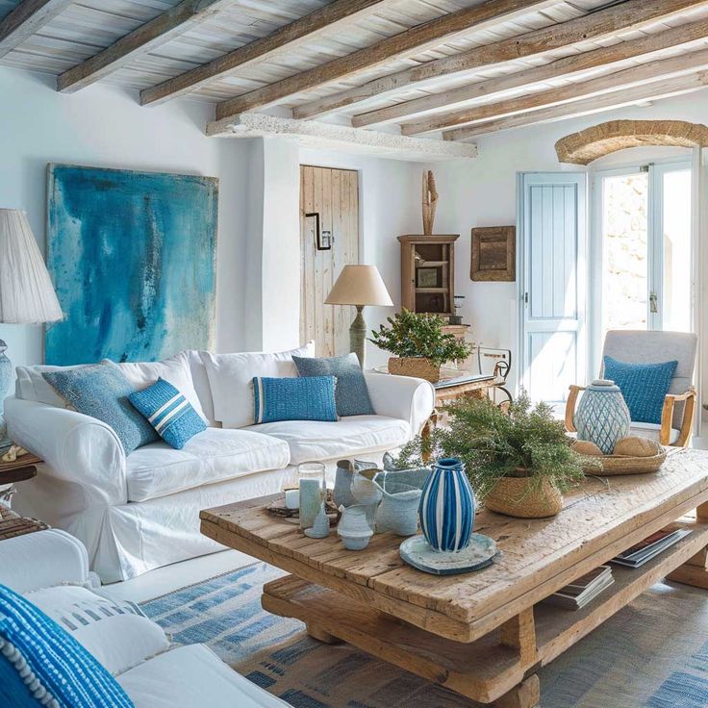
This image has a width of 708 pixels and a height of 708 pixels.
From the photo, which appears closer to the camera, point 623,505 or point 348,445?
point 623,505

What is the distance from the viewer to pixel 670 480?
2.81 meters

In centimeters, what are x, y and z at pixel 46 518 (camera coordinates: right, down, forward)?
(-134, 72, 339)

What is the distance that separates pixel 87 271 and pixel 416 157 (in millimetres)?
3256

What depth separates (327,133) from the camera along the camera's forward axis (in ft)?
19.5

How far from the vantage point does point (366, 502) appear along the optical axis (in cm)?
234

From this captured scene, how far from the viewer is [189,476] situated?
3.35 m

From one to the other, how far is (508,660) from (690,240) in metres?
4.65

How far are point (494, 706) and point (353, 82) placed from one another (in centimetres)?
416

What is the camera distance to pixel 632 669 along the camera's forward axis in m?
2.40

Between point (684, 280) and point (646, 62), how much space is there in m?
1.81

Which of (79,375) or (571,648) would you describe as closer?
(571,648)

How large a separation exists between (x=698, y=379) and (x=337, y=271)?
3.12m

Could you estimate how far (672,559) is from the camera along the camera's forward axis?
2691 millimetres

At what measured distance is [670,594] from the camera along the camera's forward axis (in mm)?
2971

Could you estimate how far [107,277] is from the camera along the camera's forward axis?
16.9 ft

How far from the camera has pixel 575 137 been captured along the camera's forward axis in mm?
6242

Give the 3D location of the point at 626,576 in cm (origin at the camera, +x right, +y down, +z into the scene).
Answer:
(89, 73, 254)

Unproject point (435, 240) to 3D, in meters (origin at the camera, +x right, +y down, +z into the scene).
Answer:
(0.75, -1.05, 7.17)

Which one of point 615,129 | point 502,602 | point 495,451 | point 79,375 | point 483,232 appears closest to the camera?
point 502,602

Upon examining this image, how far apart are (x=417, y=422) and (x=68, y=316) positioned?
7.71ft

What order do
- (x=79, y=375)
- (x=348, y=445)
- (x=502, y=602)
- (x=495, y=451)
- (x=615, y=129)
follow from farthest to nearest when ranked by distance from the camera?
(x=615, y=129) > (x=348, y=445) > (x=79, y=375) > (x=495, y=451) > (x=502, y=602)

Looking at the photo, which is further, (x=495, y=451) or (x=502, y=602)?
(x=495, y=451)
